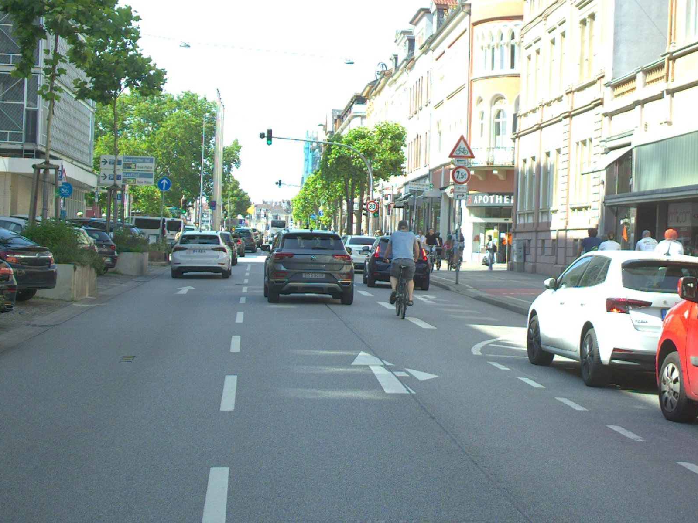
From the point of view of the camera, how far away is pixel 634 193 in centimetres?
4087

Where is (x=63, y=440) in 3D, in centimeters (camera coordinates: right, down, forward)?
(-204, 128, 1076)

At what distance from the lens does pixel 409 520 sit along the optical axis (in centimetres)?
788

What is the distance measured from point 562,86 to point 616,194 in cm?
1174

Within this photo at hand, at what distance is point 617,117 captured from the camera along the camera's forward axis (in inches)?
1887

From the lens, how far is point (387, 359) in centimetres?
1752

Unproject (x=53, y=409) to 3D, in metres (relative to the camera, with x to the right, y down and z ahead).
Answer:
(-2.47, 1.23, 12.54)

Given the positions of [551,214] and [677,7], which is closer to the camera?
[677,7]

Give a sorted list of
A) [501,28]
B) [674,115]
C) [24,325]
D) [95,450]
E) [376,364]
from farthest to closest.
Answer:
1. [501,28]
2. [674,115]
3. [24,325]
4. [376,364]
5. [95,450]

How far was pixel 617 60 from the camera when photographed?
4848cm

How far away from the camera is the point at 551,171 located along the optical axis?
5890 cm

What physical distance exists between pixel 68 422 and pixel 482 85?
228ft

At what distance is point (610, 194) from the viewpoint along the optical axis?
48.5 m

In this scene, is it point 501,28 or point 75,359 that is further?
point 501,28

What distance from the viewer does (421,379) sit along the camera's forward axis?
50.2ft

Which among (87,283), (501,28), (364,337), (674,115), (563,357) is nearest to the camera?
(563,357)

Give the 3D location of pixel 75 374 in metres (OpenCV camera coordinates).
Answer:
(-2.82, 1.15, 15.47)

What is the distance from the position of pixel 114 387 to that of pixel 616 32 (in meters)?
37.0

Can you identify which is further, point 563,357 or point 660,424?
point 563,357

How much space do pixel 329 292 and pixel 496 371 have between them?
13631 millimetres

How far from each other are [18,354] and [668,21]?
3387 centimetres

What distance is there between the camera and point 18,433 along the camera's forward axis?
11.2 m

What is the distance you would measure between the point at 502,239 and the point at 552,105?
9860 mm
